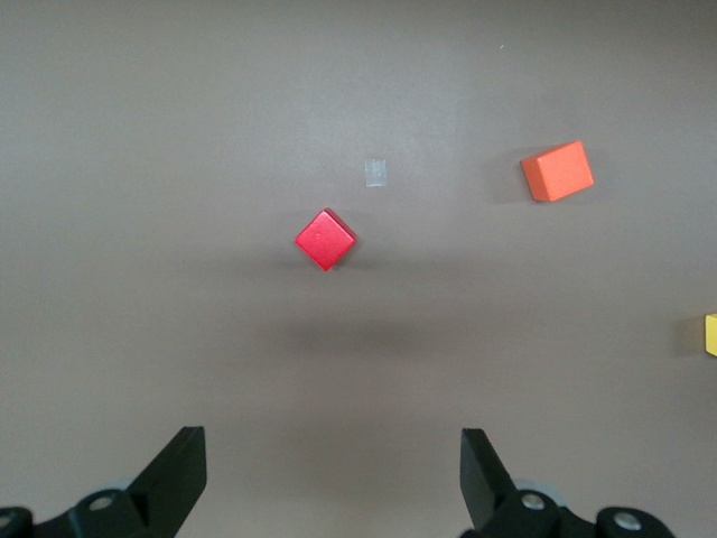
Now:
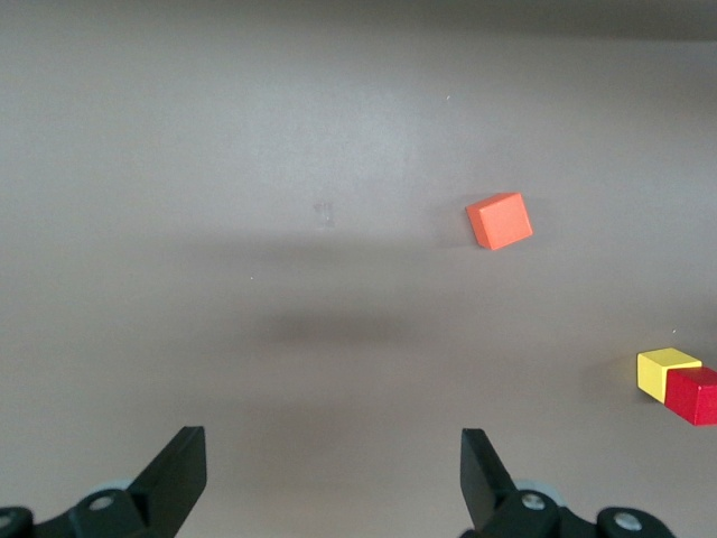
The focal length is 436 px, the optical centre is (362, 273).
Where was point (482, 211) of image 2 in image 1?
[540, 160]
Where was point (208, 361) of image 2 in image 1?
[260, 322]
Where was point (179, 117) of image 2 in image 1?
[232, 75]
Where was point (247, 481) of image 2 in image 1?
[298, 444]
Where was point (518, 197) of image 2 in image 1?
[578, 146]
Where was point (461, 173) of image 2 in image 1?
[515, 125]
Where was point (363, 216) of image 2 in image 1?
[415, 172]
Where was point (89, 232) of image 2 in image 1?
[145, 193]
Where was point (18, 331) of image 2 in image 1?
[79, 292]
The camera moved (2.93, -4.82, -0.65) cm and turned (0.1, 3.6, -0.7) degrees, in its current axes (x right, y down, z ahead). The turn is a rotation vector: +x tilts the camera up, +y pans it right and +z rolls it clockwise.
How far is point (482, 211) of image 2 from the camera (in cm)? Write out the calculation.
In image 1: (540, 160)
Lens distortion: small
Without the rotation = (540, 160) rotated by (-0.1, -3.6, 0.7) degrees = (510, 165)
Shift in y = 165 − 211 = -46 px
Pixels from centre = 165 − 273 = -108 px
Depth = (focal length × move down − pixels from centre × move ahead) ÷ shift = (436 × (-4.82) − (-108) × (-0.65)) ÷ (-46) = (-2101.52 − 70.2) ÷ (-46) = -2171.72 ÷ (-46) = 47.2 cm
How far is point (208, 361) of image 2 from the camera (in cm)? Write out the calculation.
In image 1: (260, 322)
Lens distortion: small
Without the rotation = (260, 322) rotated by (-0.1, -3.6, 0.7) degrees = (230, 322)
Shift in y = 322 − 361 = -39 px
Pixels from centre = 322 − 273 = 49 px
Depth = (focal length × move down − pixels from centre × move ahead) ÷ shift = (436 × (-4.82) − 49 × (-0.65)) ÷ (-39) = (-2101.52 − (-31.85)) ÷ (-39) = -2069.67 ÷ (-39) = 53.1 cm
